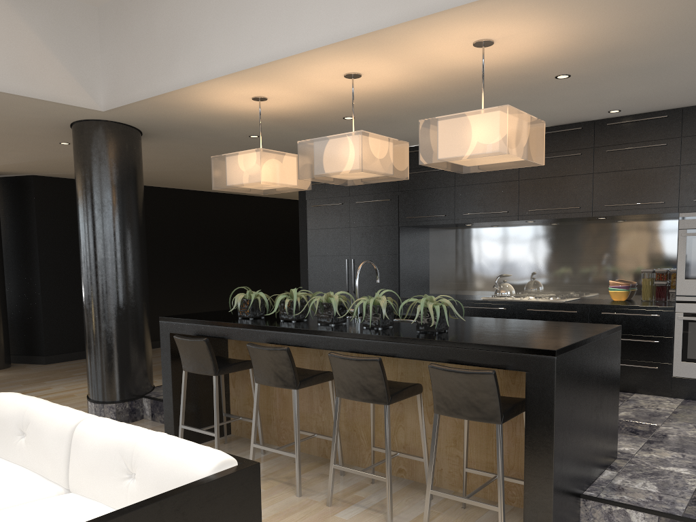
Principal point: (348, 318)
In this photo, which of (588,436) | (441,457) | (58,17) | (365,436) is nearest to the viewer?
(588,436)

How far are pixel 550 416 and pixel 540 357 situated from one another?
11.2 inches

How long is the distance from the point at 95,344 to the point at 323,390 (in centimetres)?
234

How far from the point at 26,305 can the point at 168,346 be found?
530 centimetres

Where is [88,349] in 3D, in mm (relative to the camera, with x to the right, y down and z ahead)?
(-2402, 282, 5542)

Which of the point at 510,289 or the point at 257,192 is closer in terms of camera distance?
the point at 257,192

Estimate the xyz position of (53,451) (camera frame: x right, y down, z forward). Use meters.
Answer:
(-1.37, 0.62, 2.79)

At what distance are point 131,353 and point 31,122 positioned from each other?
222cm

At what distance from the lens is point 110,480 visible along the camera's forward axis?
8.22ft

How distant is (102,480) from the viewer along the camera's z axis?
2533mm

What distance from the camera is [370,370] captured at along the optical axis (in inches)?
132

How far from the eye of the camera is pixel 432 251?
24.5 feet

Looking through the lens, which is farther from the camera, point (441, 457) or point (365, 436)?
point (365, 436)

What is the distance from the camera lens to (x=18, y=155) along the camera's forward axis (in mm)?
6990

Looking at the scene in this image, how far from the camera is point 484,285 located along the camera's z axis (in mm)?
7078

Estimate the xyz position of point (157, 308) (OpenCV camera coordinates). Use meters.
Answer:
(-3.26, -0.16, 10.25)

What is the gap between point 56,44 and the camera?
4.62 meters

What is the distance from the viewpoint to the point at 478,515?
351cm

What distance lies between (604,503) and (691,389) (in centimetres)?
268

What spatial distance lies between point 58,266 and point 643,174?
778 centimetres

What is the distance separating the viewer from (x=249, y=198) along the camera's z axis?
11.8 meters

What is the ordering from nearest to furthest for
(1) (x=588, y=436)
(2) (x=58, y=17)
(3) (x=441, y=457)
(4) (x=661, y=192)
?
1. (1) (x=588, y=436)
2. (3) (x=441, y=457)
3. (2) (x=58, y=17)
4. (4) (x=661, y=192)

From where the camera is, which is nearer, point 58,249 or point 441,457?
point 441,457
